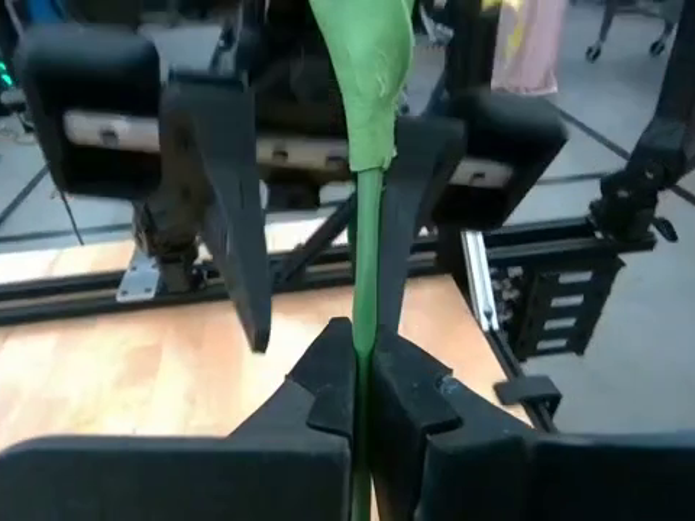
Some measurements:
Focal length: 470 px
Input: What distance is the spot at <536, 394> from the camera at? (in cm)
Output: 47.3 cm
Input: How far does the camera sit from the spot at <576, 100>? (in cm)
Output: 371.7 cm
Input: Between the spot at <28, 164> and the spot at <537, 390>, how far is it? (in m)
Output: 3.784 m
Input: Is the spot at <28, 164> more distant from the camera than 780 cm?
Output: No
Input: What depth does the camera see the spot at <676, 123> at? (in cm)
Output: 56.6 cm
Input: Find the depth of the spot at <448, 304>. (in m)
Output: 0.598 m
